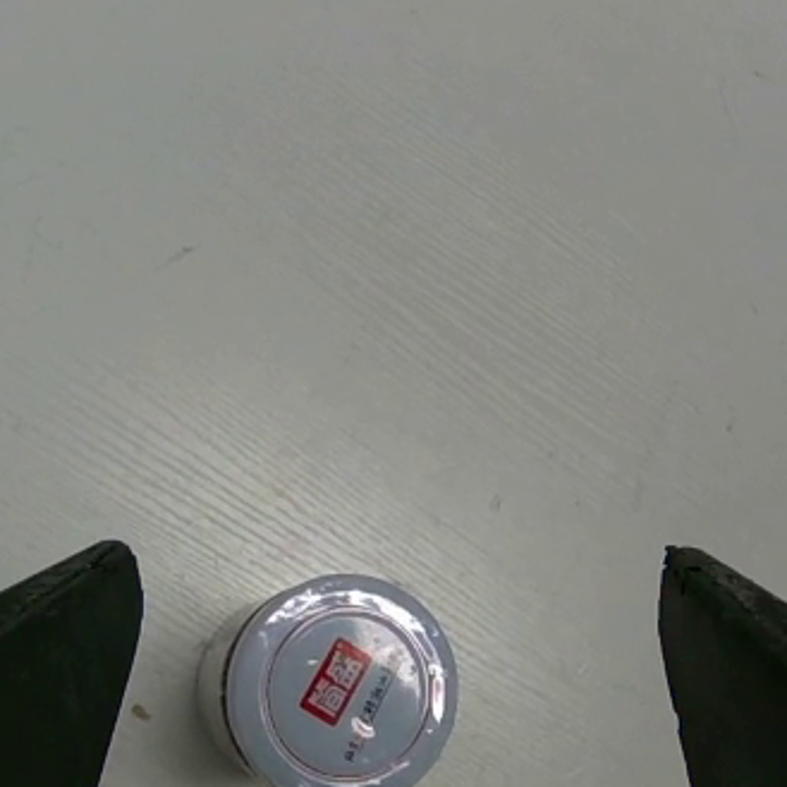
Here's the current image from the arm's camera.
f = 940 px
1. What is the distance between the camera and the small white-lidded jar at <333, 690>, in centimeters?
24.3 centimeters.
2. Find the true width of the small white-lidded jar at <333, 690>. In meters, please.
0.061 meters.
